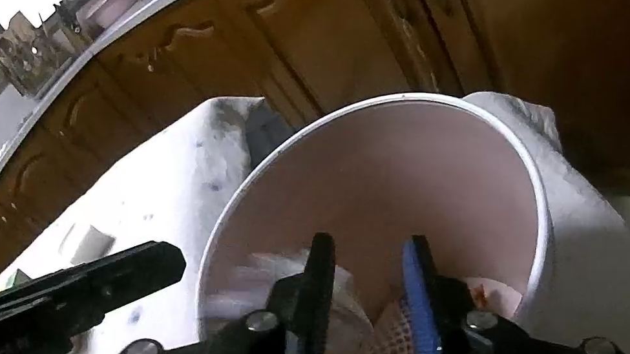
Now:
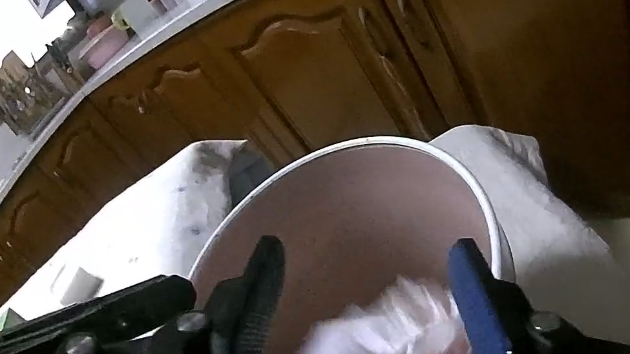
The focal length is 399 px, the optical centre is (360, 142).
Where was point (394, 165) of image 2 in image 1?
[429, 123]
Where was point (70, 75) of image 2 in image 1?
[78, 34]
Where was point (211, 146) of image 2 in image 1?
[228, 102]
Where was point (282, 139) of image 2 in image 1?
[292, 98]
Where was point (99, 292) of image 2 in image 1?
[103, 253]
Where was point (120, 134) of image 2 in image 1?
[128, 93]
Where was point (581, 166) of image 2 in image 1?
[593, 141]
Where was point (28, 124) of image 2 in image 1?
[34, 85]
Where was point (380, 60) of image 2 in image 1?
[399, 23]
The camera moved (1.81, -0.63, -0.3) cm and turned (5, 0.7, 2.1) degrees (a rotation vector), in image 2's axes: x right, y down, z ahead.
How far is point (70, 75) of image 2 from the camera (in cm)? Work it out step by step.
Same point in image 1: (78, 34)
Lens distortion: too large to triangulate
Depth ≈ 157.3 cm
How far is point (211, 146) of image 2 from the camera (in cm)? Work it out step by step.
Same point in image 1: (228, 102)
Lens distortion: too large to triangulate
Depth ≈ 50.8 cm
